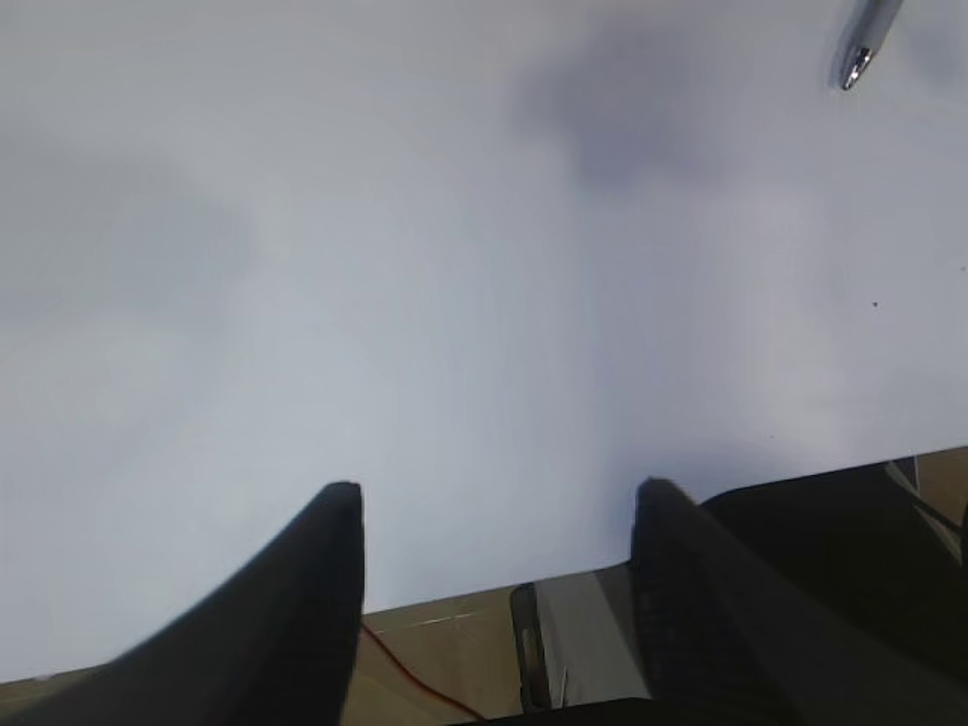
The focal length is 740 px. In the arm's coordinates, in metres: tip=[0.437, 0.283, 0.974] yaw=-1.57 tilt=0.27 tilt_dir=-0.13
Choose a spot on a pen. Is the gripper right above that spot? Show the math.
Pen: at (871, 29)
Spot straight below the gripper: (474, 365)
Offset right in the image: about 0.158 m
Offset up in the image: about 0.139 m
Image right, in the arm's axes = (cos(yaw), sin(yaw)) = (cos(-1.57), sin(-1.57)) = (0.001, -1.000)
Image up, in the arm's axes = (-sin(yaw), cos(yaw)) = (1.000, 0.001)
Move = offset right * image right + offset up * image up = 0.158 * (0.001, -1.000) + 0.139 * (1.000, 0.001) = (0.139, -0.158) m
New position = tip + move = (0.437, 0.283) + (0.139, -0.158) = (0.576, 0.125) m
Length of the move = sqrt(0.139^2 + (-0.158)^2) = 0.210 m
Lined up (within 0.02 m)? 0.210 >= 0.02, so no
